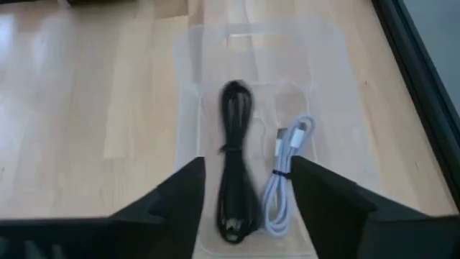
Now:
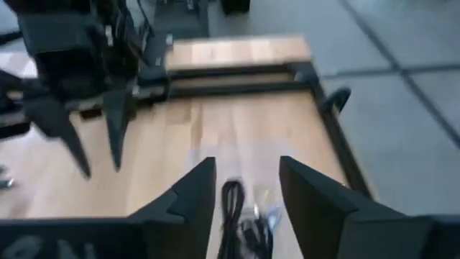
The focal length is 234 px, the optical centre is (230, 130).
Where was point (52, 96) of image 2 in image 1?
out of view
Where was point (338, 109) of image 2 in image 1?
out of view
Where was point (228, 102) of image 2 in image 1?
out of view
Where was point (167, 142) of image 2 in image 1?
[156, 40]
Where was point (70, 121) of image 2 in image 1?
out of view
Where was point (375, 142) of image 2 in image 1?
hidden
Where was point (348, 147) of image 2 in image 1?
[414, 37]
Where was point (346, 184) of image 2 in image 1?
[406, 88]
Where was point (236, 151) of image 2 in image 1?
[249, 47]
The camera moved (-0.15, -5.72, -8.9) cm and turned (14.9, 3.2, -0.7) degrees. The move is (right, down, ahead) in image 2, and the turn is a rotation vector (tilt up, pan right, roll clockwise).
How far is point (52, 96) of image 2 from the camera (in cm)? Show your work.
In image 1: out of view, so can't triangulate
Depth by eye ≈ 21.4 cm
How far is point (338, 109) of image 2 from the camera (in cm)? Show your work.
In image 1: out of view, so can't triangulate
Depth by eye ≈ 41.7 cm
